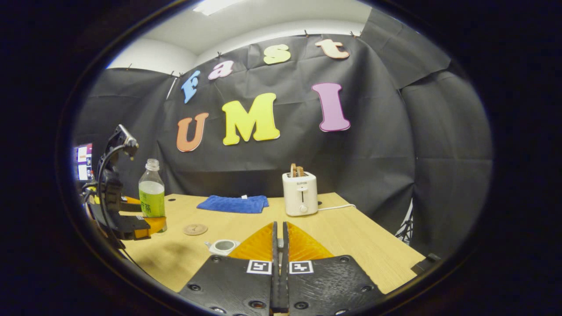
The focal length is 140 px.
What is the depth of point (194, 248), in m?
0.286
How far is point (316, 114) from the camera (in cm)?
68.1
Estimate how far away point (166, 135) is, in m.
0.967
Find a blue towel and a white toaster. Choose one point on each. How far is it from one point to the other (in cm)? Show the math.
Blue towel: at (250, 205), depth ≈ 66.2 cm
White toaster: at (299, 185), depth ≈ 50.8 cm
Gap across the image ≈ 24.2 cm
Depth gap = 66.2 - 50.8 = 15.4 cm
Distance = sqrt(gap across the image^2 + depth gap^2) = sqrt(24.2^2 + 15.4^2) = 28.7 cm
